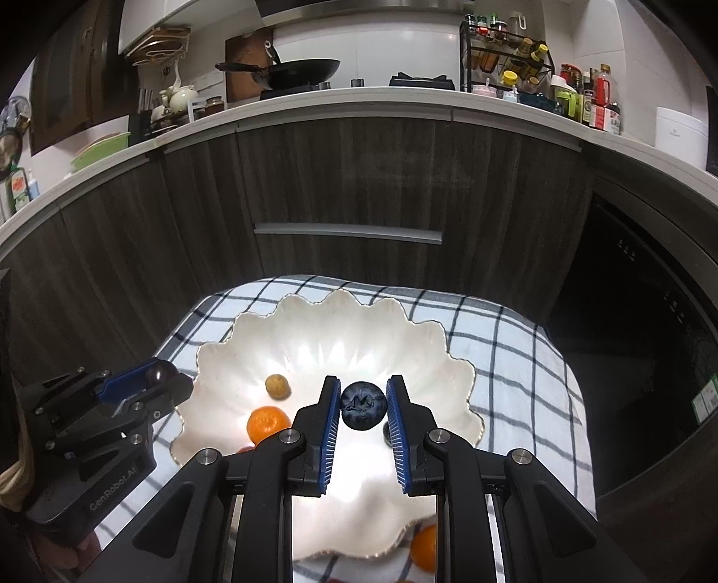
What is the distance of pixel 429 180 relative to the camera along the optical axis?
0.630 meters

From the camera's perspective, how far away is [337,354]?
1.076ft

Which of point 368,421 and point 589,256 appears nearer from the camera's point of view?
point 368,421

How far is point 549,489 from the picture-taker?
4.5 cm

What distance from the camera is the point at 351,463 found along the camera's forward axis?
0.762ft

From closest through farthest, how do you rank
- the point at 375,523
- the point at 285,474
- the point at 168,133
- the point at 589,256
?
the point at 285,474
the point at 375,523
the point at 589,256
the point at 168,133

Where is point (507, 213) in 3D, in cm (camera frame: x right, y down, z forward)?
(38.2, -25.5, 63.1)

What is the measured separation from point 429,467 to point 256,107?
805 mm

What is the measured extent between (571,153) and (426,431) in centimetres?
77.4

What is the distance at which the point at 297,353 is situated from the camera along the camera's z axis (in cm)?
32.6

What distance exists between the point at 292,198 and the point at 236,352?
58.1 centimetres

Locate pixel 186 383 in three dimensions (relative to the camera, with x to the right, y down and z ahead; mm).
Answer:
(-116, 49, 150)

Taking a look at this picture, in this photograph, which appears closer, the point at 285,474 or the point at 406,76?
the point at 285,474

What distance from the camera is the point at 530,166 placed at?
0.532 m

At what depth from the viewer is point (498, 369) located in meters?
0.309

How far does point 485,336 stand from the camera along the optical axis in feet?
1.155

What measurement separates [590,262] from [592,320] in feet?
0.486

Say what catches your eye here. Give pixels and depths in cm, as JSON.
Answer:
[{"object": "small tan round fruit", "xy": [276, 387], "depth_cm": 27.6}, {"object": "blueberry", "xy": [364, 406], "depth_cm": 10.5}]
